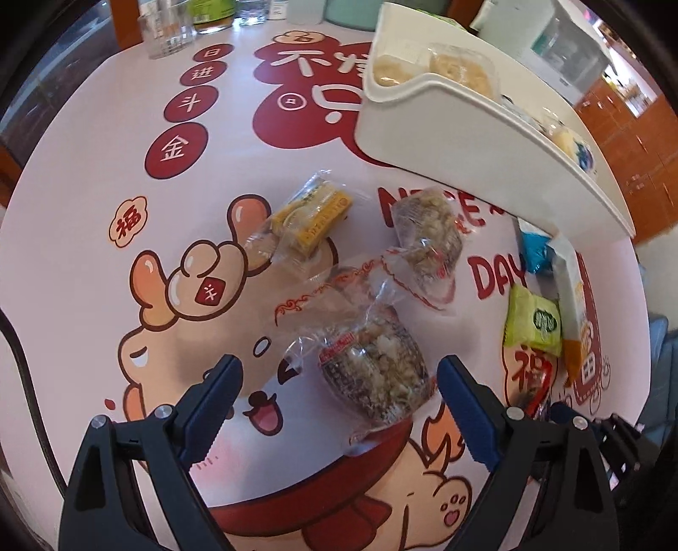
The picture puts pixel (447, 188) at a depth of 18.6 cm.
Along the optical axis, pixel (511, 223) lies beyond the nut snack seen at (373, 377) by 8.6 cm.
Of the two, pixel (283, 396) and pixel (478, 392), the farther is pixel (283, 396).
